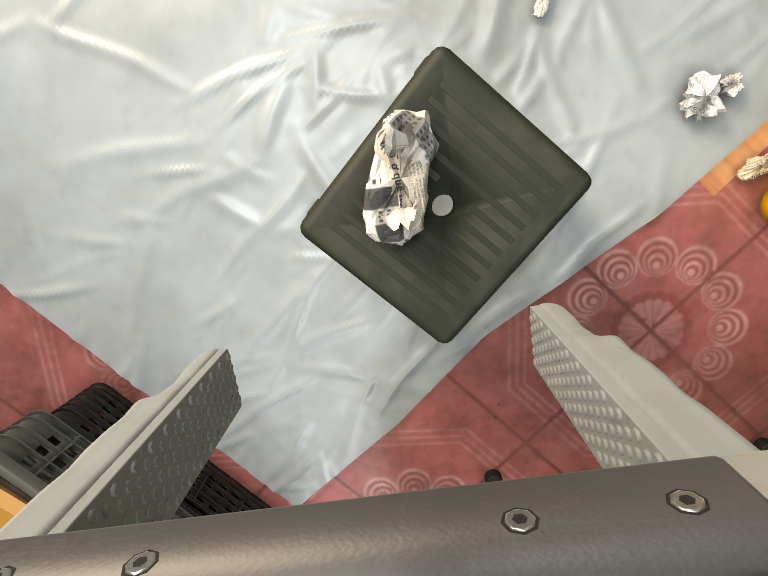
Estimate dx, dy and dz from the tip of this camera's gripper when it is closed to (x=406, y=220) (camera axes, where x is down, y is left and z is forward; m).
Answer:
(-0.097, -0.025, 0.340)

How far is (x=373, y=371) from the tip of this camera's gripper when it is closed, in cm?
72.0

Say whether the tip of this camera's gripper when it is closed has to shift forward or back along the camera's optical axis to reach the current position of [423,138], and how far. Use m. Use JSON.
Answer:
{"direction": "forward", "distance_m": 0.335}

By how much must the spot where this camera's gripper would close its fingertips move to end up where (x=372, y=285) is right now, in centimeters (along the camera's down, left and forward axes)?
(-2.9, 1.3, 42.3)

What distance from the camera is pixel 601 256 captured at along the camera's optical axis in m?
0.83

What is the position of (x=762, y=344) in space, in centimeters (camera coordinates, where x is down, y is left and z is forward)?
(9.9, -66.1, 86.6)

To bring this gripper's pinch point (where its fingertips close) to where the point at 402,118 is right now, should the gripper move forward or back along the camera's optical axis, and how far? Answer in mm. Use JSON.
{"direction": "forward", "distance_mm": 331}

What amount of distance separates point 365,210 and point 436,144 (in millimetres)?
104

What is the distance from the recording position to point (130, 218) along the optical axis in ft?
2.72

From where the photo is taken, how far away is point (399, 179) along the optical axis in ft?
1.73

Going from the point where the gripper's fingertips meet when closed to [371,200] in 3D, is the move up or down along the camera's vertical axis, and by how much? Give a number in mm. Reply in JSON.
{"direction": "up", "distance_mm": 119}

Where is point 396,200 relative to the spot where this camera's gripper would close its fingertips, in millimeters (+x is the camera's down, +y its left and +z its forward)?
(-120, -15, 351)

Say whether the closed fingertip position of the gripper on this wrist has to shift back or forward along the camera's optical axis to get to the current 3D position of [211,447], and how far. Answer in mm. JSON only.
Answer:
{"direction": "back", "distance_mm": 26}

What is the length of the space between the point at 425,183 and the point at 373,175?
61 millimetres

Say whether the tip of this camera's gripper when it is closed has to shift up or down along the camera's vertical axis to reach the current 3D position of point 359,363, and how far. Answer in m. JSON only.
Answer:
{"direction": "down", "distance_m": 0.110}

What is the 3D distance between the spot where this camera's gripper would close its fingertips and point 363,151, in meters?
0.42

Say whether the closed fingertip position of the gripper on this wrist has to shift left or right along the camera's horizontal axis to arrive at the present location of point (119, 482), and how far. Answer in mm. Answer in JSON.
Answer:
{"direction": "left", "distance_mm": 58}

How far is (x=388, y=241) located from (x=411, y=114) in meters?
0.14

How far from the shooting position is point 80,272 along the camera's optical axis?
859 millimetres

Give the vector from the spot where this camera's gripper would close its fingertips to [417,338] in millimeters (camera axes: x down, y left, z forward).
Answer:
(63, -60, 691)
